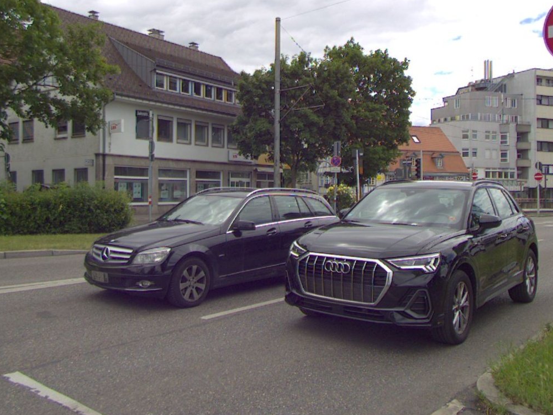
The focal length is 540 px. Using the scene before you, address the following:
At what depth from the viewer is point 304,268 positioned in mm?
5653

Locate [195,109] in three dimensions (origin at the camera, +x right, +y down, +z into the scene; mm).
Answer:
(-5298, -6093, 34664)

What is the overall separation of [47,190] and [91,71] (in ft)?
32.5

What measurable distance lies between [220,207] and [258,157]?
31.6 meters

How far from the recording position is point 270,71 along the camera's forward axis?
103 ft

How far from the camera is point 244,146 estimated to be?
32.1 metres

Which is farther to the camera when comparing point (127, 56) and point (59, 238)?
point (127, 56)

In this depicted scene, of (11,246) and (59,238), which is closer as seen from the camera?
(11,246)

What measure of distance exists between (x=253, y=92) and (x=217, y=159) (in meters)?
6.00

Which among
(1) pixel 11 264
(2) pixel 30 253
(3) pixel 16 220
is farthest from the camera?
(3) pixel 16 220

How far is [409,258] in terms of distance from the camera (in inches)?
199

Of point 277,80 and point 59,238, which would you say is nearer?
point 59,238

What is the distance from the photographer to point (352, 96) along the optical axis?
35552 mm

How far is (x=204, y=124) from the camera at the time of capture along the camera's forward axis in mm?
35585

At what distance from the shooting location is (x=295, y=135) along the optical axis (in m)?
36.3

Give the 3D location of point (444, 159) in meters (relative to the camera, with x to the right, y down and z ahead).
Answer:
(23.96, -6.65, 79.38)

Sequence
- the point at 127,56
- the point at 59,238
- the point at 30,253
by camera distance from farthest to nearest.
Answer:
the point at 127,56, the point at 59,238, the point at 30,253

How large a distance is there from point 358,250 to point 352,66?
3212 cm

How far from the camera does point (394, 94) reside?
3688cm

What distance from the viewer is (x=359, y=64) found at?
3578 cm

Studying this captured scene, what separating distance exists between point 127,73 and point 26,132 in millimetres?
7531

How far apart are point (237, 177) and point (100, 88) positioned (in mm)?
16445

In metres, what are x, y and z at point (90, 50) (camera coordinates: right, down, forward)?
(-7.81, -6.31, 22.04)
